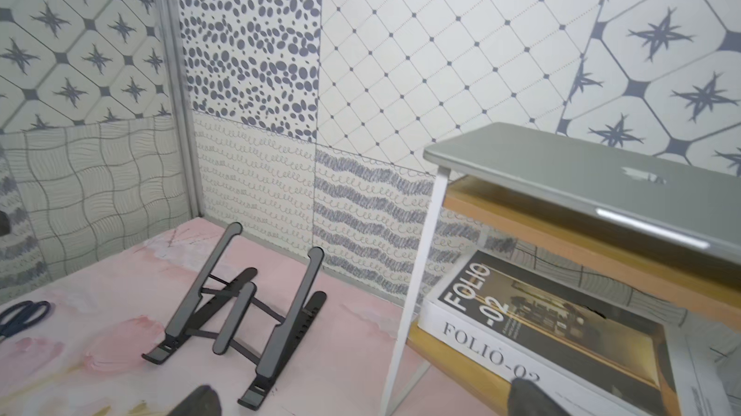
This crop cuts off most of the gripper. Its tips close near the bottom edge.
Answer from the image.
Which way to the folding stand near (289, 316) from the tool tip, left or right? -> left
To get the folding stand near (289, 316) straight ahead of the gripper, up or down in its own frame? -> down
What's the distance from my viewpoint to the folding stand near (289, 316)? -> 19.5 inches
